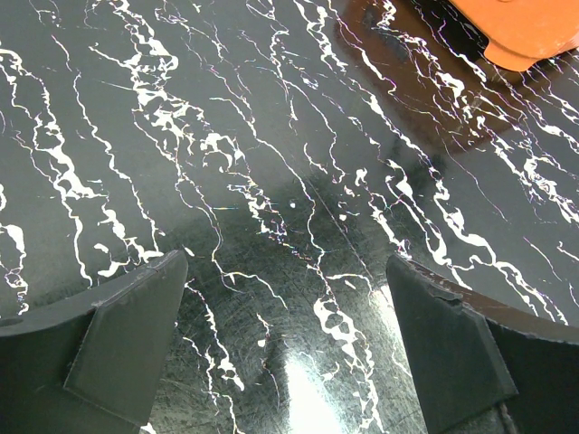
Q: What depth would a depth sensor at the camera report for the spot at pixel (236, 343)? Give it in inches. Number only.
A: 10.7
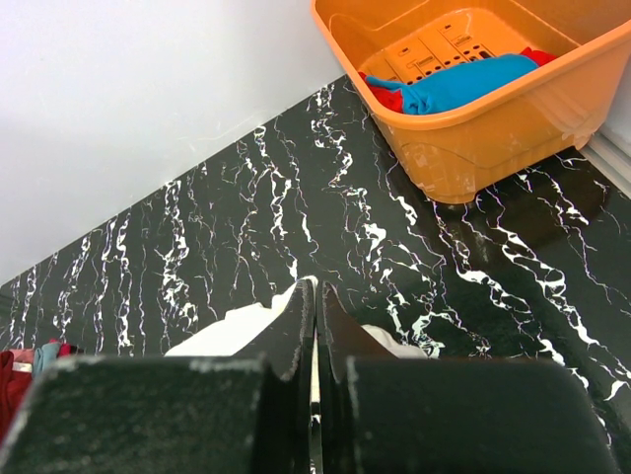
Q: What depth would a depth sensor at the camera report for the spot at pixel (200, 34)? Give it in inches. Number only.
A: 23.4
